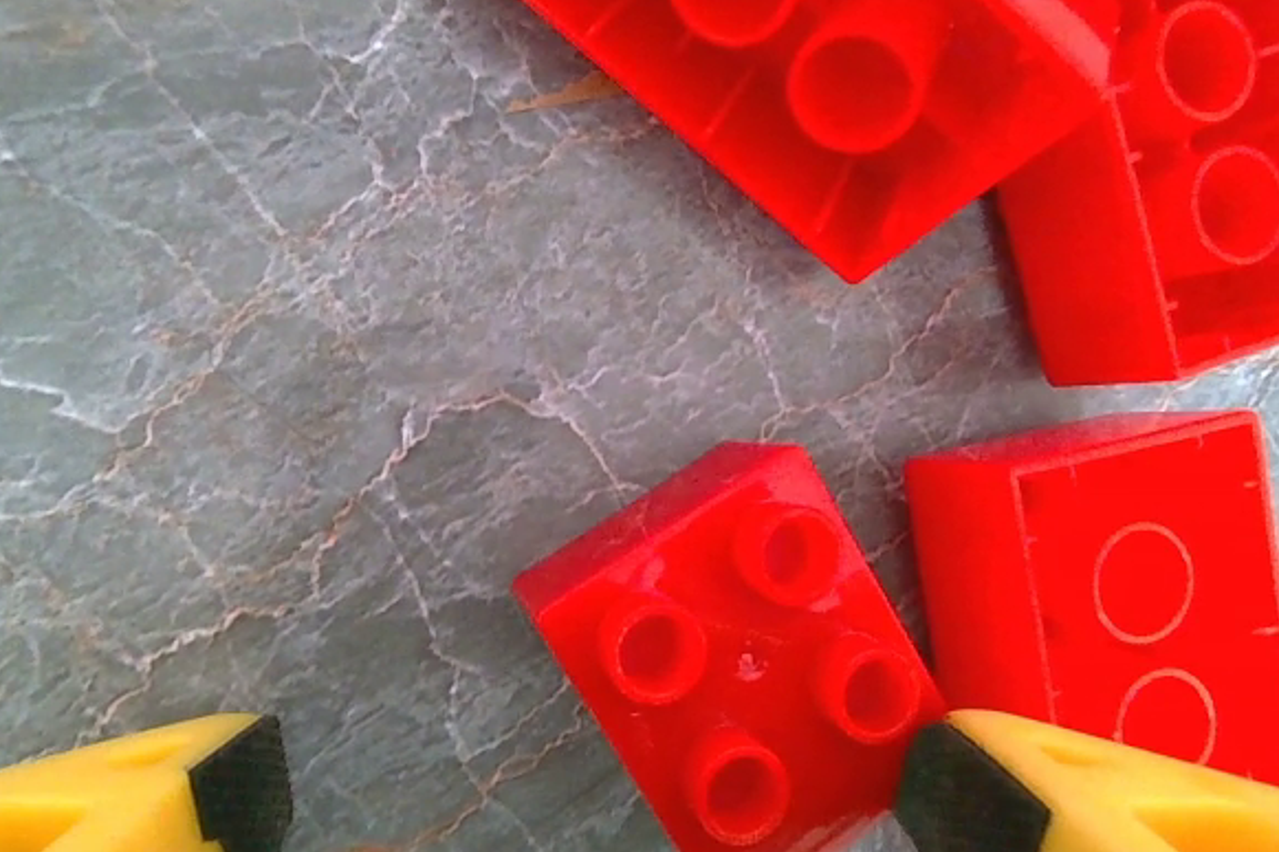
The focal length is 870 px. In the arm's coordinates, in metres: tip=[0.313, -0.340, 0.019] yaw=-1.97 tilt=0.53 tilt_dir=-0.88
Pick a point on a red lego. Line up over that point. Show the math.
Red lego: pixel (729, 639)
Spot straight below the gripper: (601, 752)
Gap right in the picture: about 0.010 m
Gap up in the picture: about 0.014 m
Picture right, in the arm's axes = (cos(yaw), sin(yaw)) = (cos(-1.97), sin(-1.97)) = (-0.389, -0.921)
Picture up, in the arm's axes = (-sin(yaw), cos(yaw)) = (0.921, -0.389)
Move = gap right * picture right + gap up * picture up = 0.010 * (-0.389, -0.921) + 0.014 * (0.921, -0.389) = (0.009, -0.015) m
New position = tip + move = (0.313, -0.340) + (0.009, -0.015) = (0.322, -0.355) m
Length of the move = sqrt(0.009^2 + (-0.015)^2) = 0.017 m
Already lined up (within 0.02 m)? 0.017 < 0.02, so yes
